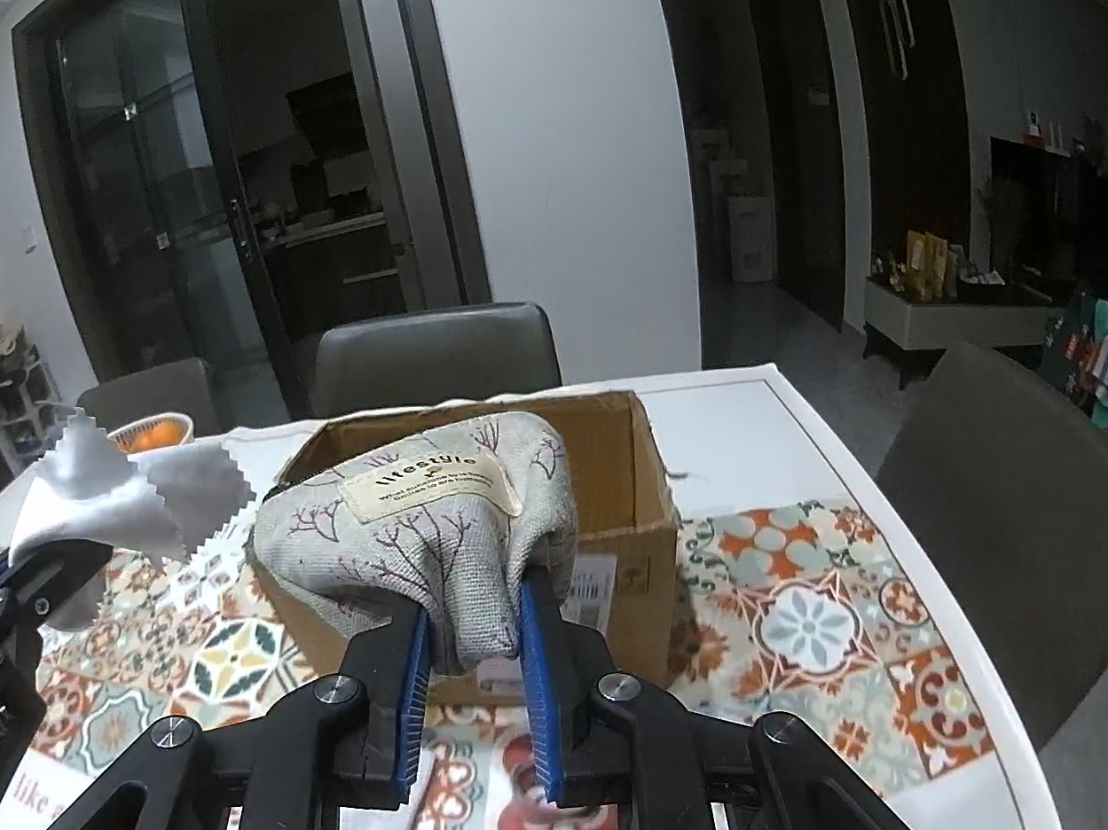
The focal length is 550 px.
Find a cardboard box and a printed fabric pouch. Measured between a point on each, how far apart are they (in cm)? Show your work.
Cardboard box: at (615, 463), depth ≈ 38.2 cm
Printed fabric pouch: at (437, 519), depth ≈ 11.9 cm
Difference in the image plane ≈ 10.9 cm
Depth difference = 38.2 - 11.9 = 26.3 cm
Distance = √(difference in the image plane² + depth difference²) = √(10.9² + 26.3²) = 28.5 cm
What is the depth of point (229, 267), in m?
1.645
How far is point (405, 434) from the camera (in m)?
0.396
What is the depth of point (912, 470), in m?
0.426
